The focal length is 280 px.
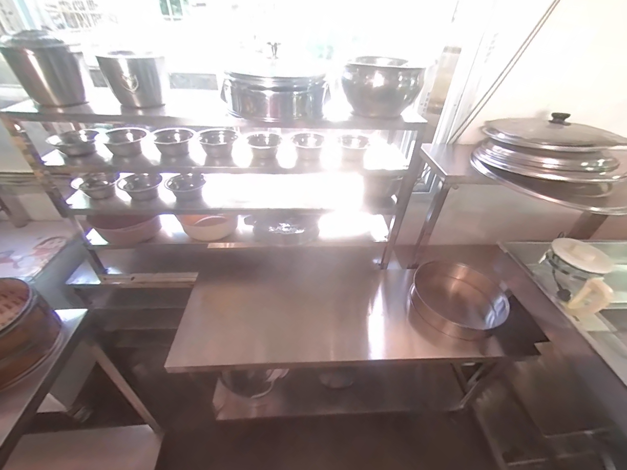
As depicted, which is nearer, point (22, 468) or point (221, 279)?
point (221, 279)

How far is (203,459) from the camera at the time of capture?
125.1 cm

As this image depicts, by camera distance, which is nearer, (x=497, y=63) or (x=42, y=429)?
(x=497, y=63)

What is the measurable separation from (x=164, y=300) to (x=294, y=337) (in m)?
0.651

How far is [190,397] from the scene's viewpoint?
1.296 metres

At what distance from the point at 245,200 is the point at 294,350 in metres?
0.799

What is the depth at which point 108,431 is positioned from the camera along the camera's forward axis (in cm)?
160.1

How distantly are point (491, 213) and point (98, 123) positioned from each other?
187.7 cm

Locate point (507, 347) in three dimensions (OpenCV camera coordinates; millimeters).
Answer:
(680, 395, 996)

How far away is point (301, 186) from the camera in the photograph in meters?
1.091

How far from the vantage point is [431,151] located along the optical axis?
1.323 m

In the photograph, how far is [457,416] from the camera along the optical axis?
1.350 metres

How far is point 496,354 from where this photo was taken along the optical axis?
1.006 m

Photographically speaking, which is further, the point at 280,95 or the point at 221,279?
the point at 221,279

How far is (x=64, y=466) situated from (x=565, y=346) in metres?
2.454

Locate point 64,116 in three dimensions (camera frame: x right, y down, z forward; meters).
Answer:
(-0.819, -0.388, 0.935)

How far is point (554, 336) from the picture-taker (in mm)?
1121

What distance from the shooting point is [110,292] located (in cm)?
130.8

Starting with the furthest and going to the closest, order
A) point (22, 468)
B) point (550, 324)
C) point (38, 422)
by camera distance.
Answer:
point (22, 468) > point (38, 422) > point (550, 324)

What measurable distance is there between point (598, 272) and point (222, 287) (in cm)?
129.9

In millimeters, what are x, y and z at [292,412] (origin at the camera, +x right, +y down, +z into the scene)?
(-98, 839, 1345)

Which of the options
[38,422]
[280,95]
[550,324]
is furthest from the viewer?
[38,422]
